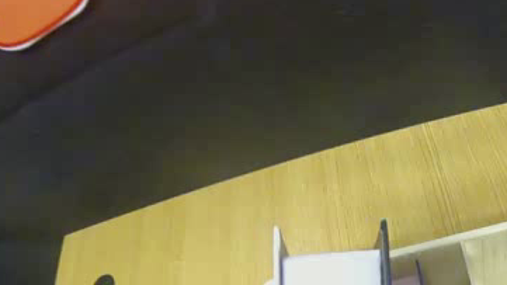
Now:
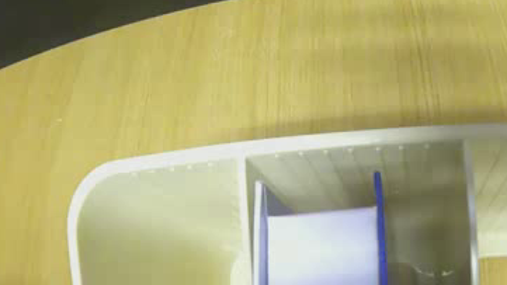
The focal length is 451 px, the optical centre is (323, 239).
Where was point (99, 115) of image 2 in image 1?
[211, 255]
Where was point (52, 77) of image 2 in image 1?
[161, 226]
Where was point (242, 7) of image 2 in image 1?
[305, 164]
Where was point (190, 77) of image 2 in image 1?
[279, 222]
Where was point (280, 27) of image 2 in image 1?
[337, 177]
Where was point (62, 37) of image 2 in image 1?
[164, 193]
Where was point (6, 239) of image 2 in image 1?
out of view
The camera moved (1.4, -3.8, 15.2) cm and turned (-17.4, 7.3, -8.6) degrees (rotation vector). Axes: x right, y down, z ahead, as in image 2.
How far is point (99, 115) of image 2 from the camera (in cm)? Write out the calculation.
Match in image 1: (211, 255)
Lens distortion: too large to triangulate
Depth ≈ 41.3 cm
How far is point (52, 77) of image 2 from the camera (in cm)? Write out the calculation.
Match in image 1: (161, 226)
Lens distortion: too large to triangulate
Depth ≈ 44.6 cm
